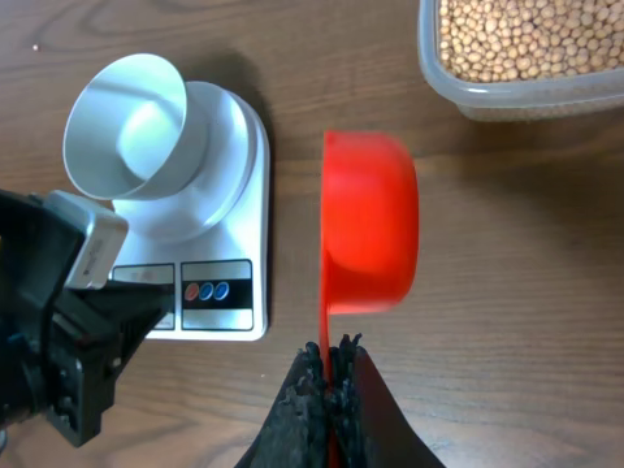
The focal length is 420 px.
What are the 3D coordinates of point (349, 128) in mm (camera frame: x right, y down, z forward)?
(31, -87, 346)

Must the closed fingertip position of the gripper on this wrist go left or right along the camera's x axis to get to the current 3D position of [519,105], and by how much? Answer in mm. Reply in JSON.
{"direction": "right", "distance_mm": 118}

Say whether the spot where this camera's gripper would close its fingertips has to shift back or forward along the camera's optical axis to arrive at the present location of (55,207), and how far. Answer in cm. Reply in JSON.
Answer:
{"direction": "forward", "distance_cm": 12.2}

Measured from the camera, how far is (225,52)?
1.354ft

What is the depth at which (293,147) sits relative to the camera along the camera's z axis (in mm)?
362

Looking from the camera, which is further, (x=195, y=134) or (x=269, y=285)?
(x=269, y=285)

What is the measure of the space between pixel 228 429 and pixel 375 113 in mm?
277

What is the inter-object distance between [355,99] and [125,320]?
0.241 m

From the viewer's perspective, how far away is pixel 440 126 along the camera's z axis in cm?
31.9

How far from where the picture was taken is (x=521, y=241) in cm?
28.2

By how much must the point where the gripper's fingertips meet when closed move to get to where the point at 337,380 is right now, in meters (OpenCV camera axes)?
(0.004, -0.005, -0.011)

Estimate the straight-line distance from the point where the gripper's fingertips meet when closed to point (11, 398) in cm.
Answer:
19.4

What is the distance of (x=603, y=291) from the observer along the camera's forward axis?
10.18 inches

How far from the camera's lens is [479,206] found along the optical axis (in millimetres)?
297

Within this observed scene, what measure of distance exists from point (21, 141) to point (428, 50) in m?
0.480

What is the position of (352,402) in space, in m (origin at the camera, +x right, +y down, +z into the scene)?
(0.007, 0.028, 0.071)

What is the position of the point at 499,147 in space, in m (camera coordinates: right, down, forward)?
(0.136, -0.062, 0.300)

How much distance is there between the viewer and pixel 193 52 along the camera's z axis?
429 millimetres

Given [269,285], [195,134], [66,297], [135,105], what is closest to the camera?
[66,297]

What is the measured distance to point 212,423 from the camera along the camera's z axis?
0.336 m

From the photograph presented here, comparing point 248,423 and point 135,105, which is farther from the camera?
point 135,105

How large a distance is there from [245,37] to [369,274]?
0.378m

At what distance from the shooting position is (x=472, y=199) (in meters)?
0.299

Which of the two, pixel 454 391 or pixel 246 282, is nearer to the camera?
pixel 454 391

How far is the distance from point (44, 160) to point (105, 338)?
1.126 feet

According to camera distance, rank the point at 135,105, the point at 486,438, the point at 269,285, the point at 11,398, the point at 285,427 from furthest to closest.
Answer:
the point at 135,105, the point at 269,285, the point at 486,438, the point at 11,398, the point at 285,427
